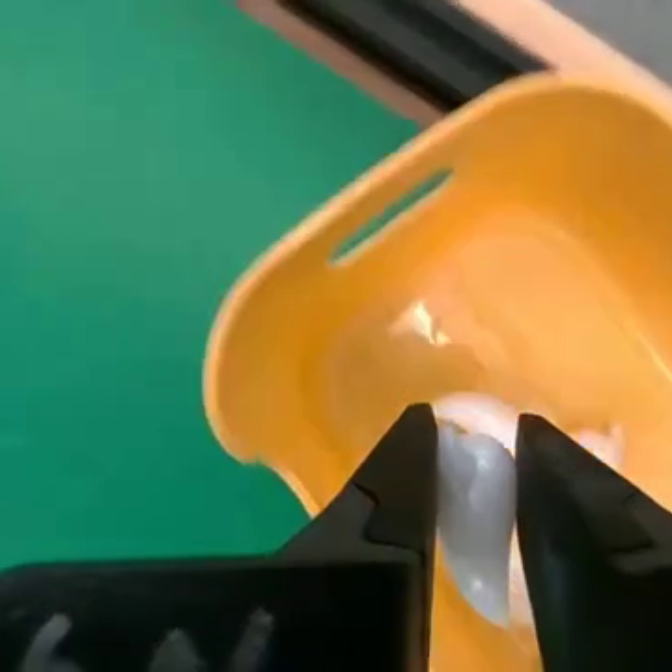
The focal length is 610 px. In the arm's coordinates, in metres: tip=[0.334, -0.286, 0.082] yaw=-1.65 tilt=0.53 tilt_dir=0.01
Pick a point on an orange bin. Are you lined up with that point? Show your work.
Orange bin: pixel (659, 336)
Spot straight below the gripper: (479, 440)
Gap right in the picture ≈ 0.052 m
Gap up in the picture ≈ 0.028 m
Picture right, in the arm's axes = (cos(yaw), sin(yaw)) = (cos(-1.65), sin(-1.65)) = (-0.079, -0.997)
Picture up, in the arm's axes = (-sin(yaw), cos(yaw)) = (0.997, -0.079)
Move = gap right × picture right + gap up × picture up = 0.052 × (-0.079, -0.997) + 0.028 × (0.997, -0.079) = (0.024, -0.054) m
Target = tip + move = (0.334, -0.286) + (0.024, -0.054) = (0.358, -0.340) m
Length of the move = √(0.024² + (-0.054)²) = 0.059 m
Lined up (within 0.02 m)? 0.059 ≥ 0.02, so no
